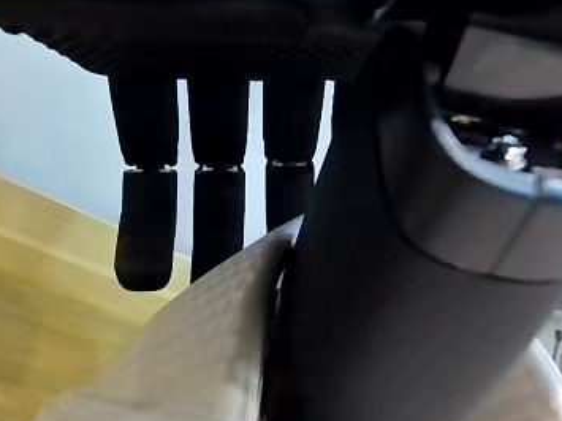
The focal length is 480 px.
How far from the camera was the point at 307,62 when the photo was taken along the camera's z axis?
7.6 centimetres

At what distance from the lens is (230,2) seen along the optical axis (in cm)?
5.7

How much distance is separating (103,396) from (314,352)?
34 mm

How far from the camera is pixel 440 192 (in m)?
0.054

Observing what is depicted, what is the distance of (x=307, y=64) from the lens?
0.076 metres

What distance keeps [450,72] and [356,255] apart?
1.01 inches

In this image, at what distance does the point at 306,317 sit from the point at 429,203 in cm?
2.9

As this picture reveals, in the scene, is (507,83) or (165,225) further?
(165,225)

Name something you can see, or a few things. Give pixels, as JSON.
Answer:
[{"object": "pale strap", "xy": [216, 417]}]

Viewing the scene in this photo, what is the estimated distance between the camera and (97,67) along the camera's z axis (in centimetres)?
8.7

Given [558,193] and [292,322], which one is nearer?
[558,193]

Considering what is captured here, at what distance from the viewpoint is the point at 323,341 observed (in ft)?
0.239

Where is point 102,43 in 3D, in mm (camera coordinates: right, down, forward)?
(-27, -25, 71)

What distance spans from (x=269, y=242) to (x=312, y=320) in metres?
0.023

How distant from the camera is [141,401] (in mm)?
72

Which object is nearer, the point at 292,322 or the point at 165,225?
the point at 292,322

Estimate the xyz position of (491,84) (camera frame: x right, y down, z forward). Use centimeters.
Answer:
(2.5, -1.5, 5.7)

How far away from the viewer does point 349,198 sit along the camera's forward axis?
0.064 meters
